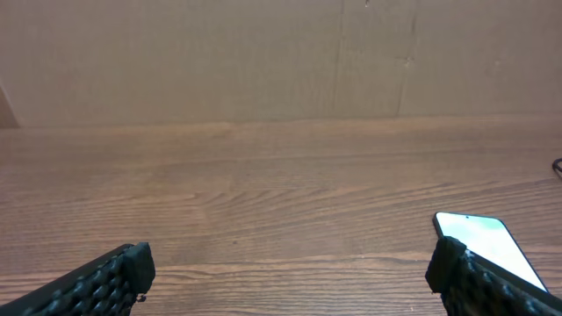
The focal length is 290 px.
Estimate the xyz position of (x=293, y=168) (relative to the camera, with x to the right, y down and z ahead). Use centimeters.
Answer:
(1.9, 1.5, 45.5)

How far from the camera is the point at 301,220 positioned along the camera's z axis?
1.156ft

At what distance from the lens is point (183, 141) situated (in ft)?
1.762

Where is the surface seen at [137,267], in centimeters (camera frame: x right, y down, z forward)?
(-4.5, 3.4, 8.9)

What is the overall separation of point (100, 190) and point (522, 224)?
0.557m

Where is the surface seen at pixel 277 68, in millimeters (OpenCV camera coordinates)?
(-9, -181, 575)

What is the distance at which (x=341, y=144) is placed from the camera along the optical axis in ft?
1.722

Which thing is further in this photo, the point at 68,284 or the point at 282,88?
the point at 282,88

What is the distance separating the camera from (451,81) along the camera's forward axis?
0.607 metres

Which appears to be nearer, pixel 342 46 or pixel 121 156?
pixel 121 156

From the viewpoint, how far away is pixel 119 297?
0.276 feet

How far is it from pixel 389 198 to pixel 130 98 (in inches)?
20.89

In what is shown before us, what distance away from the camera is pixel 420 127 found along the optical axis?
58.3 cm

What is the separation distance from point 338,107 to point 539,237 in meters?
0.397

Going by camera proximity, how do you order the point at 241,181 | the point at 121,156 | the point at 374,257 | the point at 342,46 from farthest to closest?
the point at 342,46 → the point at 121,156 → the point at 241,181 → the point at 374,257

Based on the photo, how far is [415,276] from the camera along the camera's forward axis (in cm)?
28.2

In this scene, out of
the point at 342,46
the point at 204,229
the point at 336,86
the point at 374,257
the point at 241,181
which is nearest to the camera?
the point at 374,257

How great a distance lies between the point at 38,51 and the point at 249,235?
55.4cm

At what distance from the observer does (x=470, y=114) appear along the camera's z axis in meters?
0.641

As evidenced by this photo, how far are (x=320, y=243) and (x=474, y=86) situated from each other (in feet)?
1.772

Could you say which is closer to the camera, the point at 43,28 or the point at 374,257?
the point at 374,257

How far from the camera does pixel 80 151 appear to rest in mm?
510

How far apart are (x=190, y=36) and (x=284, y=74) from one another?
7.60 inches
